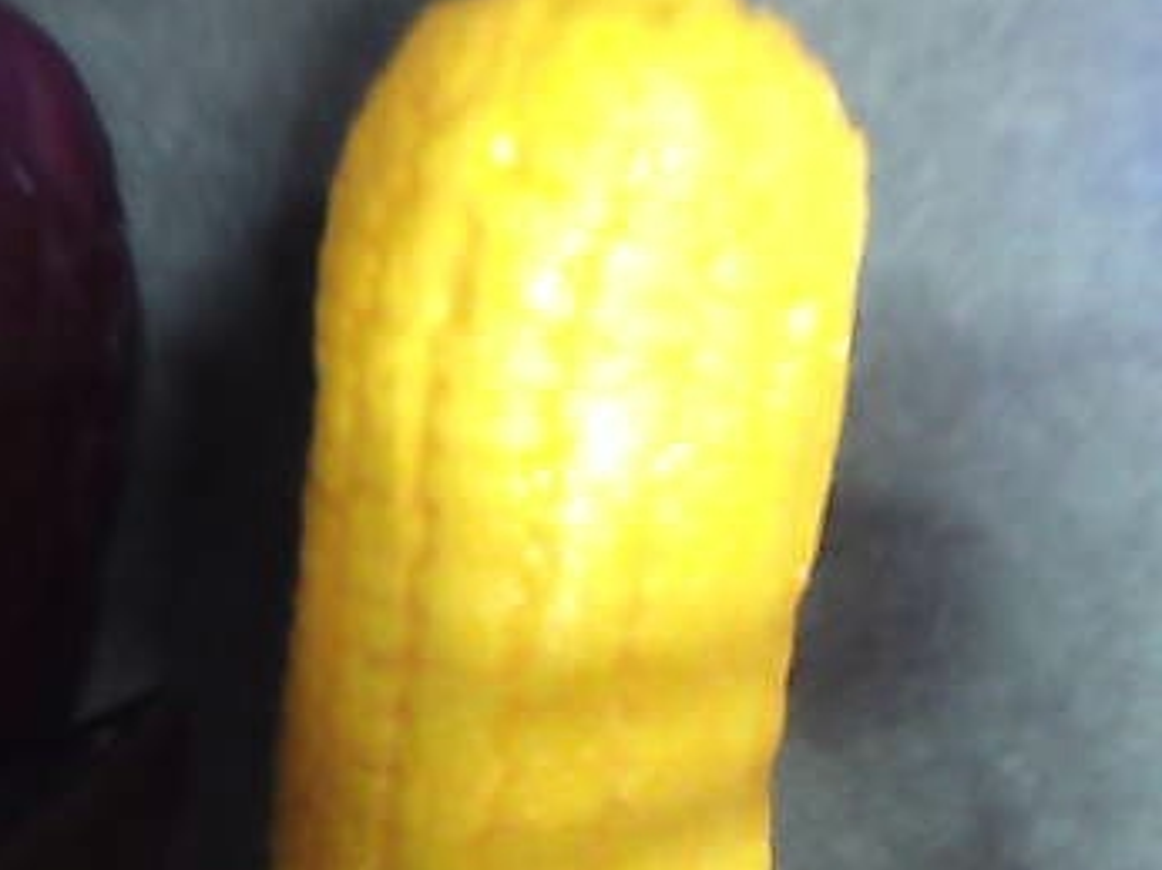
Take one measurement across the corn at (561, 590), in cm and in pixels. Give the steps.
Physical span ≈ 4.0 cm
Edge pixels: (304, 569), (796, 611)
Span in the image = √((796 − 304)² + (611 − 569)²) = 494 px
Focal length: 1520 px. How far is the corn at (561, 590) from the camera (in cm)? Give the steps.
Depth = focal length × physical span ÷ span in the image = 1520 × 4.0 ÷ 494 = 12.3 cm
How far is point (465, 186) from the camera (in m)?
0.111
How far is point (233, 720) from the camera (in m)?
0.153
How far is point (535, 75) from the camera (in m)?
0.113
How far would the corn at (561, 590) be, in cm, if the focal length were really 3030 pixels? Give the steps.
Depth = focal length × physical span ÷ span in the image = 3030 × 4.0 ÷ 494 = 24.5 cm
